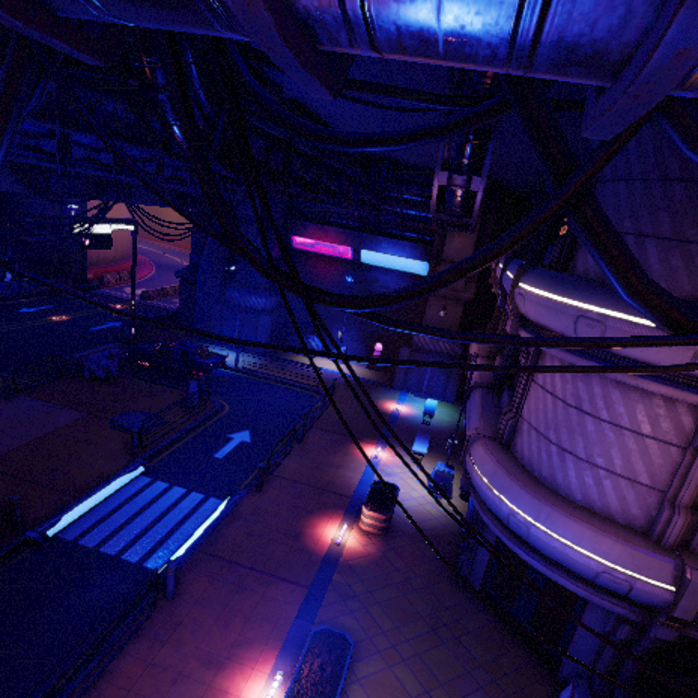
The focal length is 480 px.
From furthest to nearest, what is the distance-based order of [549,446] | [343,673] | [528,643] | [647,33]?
[528,643]
[549,446]
[343,673]
[647,33]

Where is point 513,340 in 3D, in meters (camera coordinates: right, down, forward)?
(1.11, -0.04, 3.26)

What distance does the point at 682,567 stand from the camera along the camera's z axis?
8.88m

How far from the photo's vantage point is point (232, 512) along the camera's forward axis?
50.8ft

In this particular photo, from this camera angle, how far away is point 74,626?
10628mm

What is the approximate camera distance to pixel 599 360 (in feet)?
31.5

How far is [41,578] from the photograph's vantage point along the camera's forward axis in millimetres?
11799

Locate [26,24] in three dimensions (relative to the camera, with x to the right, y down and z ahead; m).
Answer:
(-1.67, -1.66, 2.65)

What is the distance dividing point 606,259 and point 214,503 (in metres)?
15.6

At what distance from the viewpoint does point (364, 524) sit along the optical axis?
15.6 metres

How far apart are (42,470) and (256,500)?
23.7 feet

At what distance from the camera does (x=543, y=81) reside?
124 inches

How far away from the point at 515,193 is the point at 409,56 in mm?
30200

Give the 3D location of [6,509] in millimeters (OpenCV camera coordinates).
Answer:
(-10073, 4759, 13764)

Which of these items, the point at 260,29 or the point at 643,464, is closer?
the point at 260,29

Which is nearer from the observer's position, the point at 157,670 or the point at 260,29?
the point at 260,29

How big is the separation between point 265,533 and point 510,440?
8009mm

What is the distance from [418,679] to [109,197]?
22.4 meters

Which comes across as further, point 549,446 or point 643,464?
point 549,446

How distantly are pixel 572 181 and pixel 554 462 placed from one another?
9.42 metres

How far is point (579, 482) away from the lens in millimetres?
10427

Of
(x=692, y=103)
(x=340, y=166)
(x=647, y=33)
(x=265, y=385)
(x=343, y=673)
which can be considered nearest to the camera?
(x=647, y=33)

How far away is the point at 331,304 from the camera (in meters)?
3.48
